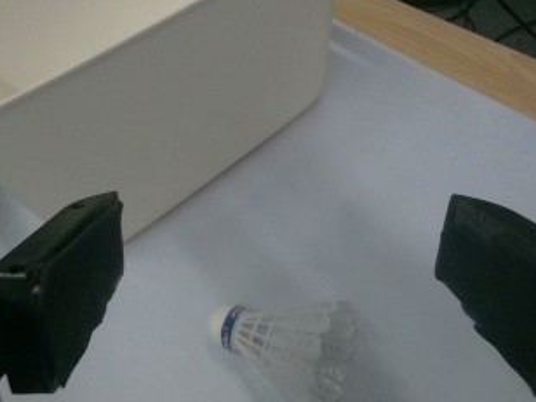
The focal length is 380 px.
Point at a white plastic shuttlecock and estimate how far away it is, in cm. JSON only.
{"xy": [294, 343], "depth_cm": 17.9}
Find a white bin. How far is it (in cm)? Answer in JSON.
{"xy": [120, 84], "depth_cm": 17.7}
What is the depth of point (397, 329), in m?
0.225
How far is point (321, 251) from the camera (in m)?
0.257
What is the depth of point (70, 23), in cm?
31.7
